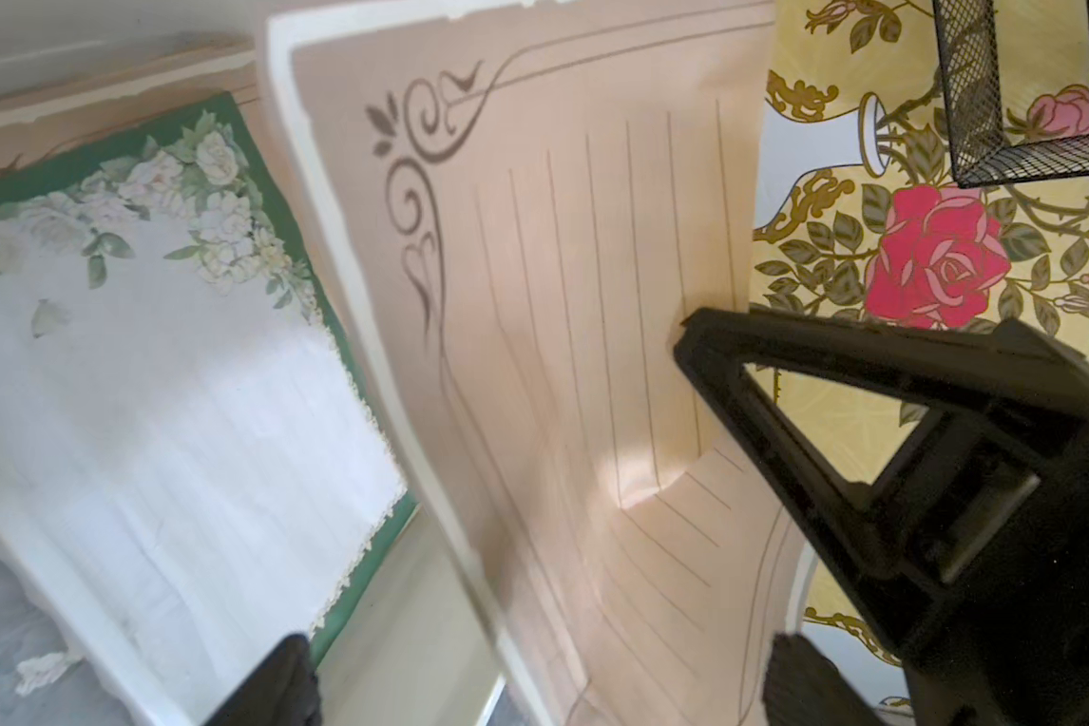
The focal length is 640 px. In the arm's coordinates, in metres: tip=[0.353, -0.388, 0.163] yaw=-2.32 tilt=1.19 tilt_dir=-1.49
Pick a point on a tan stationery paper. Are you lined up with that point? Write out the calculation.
Tan stationery paper: pixel (520, 119)
Where the gripper would land if it went straight down: (50, 598)
Gap right in the image ≈ -0.009 m, after correcting for the viewing angle (in raw pixels, the point is right of the landing spot)
Gap up in the image ≈ 0.082 m
Image right, in the arm's axes = (cos(yaw), sin(yaw)) = (cos(-2.32), sin(-2.32)) = (-0.681, -0.732)
Image up, in the arm's axes = (-sin(yaw), cos(yaw)) = (0.732, -0.681)
Move = gap right × image right + gap up × image up = -0.009 × (-0.681, -0.732) + 0.082 × (0.732, -0.681) = (0.066, -0.049) m
Goal = tip + move = (0.353, -0.388) + (0.066, -0.049) = (0.419, -0.437) m
Length of the move = √(0.066² + (-0.049)²) = 0.082 m
Lined up (within 0.02 m)? 0.082 ≥ 0.02, so no
